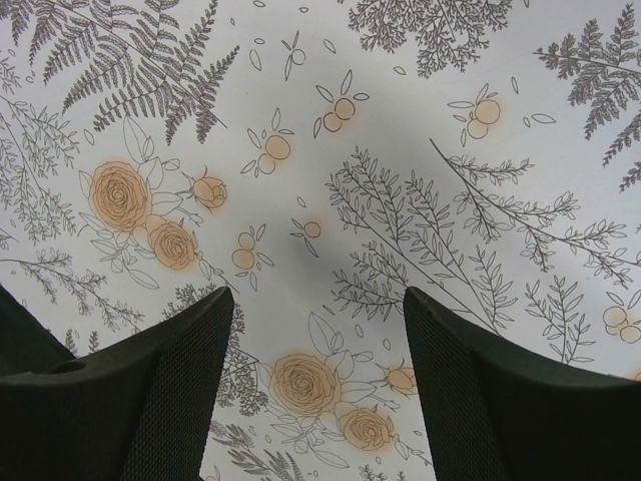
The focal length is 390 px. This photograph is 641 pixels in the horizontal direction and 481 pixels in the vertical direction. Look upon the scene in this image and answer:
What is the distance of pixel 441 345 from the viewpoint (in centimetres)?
10.3

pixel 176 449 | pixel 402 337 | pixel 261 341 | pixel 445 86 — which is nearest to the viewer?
pixel 176 449

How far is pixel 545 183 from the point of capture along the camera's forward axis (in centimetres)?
16.5

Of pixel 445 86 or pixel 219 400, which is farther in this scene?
pixel 219 400

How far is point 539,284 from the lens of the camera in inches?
6.87

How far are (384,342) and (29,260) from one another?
0.225 meters

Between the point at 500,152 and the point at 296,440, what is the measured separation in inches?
7.41

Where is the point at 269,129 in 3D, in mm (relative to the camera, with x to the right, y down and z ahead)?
(-24, -55, 188)

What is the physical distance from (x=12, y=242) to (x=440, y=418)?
0.272m

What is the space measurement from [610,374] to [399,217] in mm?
119

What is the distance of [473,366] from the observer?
0.267ft

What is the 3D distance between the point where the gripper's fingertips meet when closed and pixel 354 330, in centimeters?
6.2

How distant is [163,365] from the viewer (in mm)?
85

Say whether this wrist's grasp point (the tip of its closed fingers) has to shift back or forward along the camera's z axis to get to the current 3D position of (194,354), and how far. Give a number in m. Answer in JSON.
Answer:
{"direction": "back", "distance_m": 0.044}

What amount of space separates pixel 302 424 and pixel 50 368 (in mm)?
180

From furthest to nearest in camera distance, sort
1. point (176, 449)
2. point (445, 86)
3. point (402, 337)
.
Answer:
point (402, 337) → point (445, 86) → point (176, 449)

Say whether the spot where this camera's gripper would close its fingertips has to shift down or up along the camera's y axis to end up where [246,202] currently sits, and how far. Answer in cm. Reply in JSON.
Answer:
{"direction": "up", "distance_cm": 4.1}

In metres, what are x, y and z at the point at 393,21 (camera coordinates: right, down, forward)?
(0.030, -0.094, 0.164)

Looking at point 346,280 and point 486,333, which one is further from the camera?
point 346,280

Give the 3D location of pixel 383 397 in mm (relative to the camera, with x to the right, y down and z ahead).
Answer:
(33, 81, 208)

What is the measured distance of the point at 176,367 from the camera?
0.092 metres

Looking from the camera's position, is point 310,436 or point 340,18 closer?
point 340,18

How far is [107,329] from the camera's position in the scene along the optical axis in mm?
244

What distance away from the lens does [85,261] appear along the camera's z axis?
0.772 feet

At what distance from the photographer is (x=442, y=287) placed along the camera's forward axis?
186 millimetres

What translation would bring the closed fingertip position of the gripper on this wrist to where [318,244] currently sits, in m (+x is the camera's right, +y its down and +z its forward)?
(0.000, -0.020, 0.047)

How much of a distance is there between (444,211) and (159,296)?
0.538 feet
